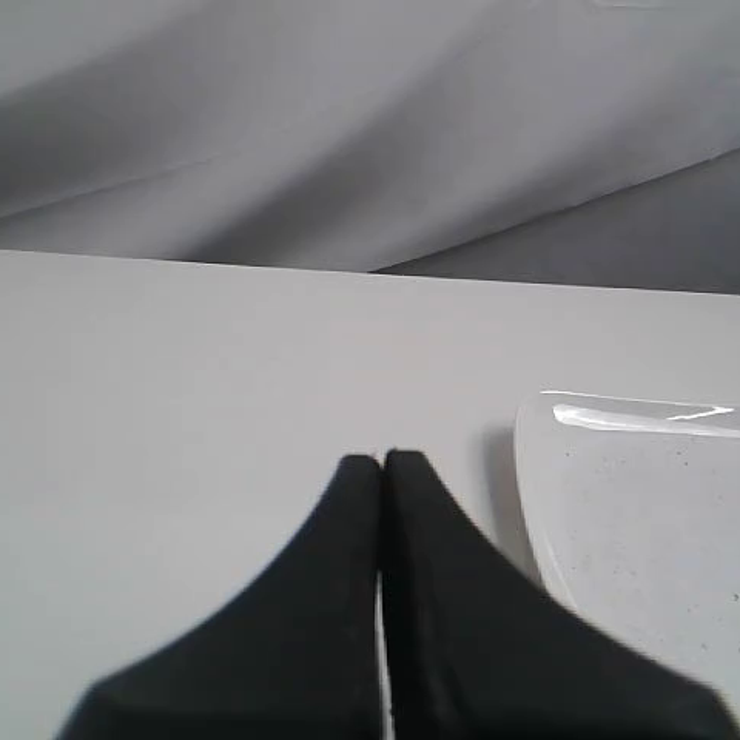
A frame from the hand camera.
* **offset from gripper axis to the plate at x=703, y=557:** 16 cm right; 17 cm down.
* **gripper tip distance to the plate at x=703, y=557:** 33 cm.
